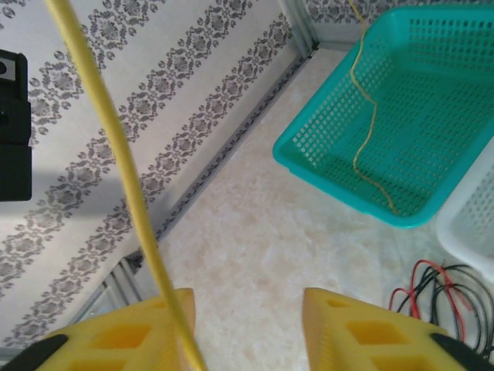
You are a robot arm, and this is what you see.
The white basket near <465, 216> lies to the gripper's right.
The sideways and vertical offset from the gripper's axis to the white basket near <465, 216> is 24.8 cm right and 10.4 cm down.
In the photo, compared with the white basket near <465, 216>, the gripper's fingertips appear lower.
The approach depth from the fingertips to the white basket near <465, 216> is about 22.3 cm.
